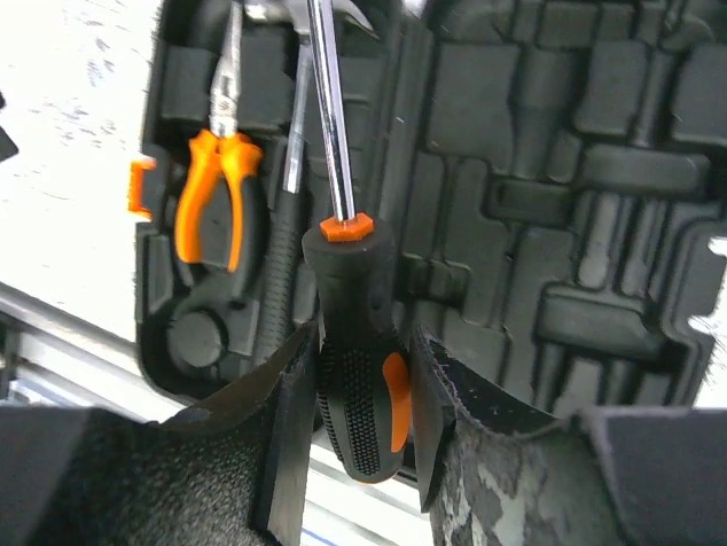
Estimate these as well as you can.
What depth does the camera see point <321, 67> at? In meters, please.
Maybe 0.10 meters.
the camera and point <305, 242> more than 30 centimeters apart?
Nope.
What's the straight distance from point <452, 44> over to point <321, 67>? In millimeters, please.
Straight line: 145 millimeters.
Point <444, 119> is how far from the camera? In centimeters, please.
It's about 22 centimeters away.
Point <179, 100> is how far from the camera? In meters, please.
About 0.26 meters from the camera.
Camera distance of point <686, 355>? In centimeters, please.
Somewhere near 19 centimeters.
